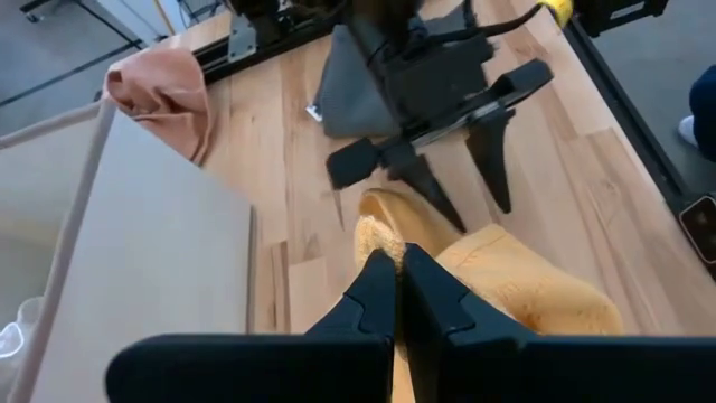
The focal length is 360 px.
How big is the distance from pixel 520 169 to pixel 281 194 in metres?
0.28

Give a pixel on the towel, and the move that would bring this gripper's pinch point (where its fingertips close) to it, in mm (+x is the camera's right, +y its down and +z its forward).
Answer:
[378,237], offset (-5, -9, -1)

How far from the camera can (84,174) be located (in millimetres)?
242

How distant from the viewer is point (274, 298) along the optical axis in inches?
15.40

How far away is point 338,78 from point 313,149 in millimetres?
103

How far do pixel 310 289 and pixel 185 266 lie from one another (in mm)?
125

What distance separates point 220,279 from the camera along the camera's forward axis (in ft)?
1.18

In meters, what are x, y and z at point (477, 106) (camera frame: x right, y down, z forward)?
(0.092, -0.077, 0.285)

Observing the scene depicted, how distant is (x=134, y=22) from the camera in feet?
7.02

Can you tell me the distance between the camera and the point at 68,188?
0.36m

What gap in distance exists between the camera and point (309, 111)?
0.49 m

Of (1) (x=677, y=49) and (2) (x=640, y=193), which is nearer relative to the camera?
(2) (x=640, y=193)

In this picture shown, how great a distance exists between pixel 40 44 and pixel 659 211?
4.09 meters

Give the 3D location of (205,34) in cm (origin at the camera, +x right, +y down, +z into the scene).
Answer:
(-27.8, -30.5, 64.2)

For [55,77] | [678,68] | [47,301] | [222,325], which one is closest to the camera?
[47,301]

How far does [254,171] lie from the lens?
48.1cm

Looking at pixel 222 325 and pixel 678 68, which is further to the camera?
pixel 678 68

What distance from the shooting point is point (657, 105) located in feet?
3.78
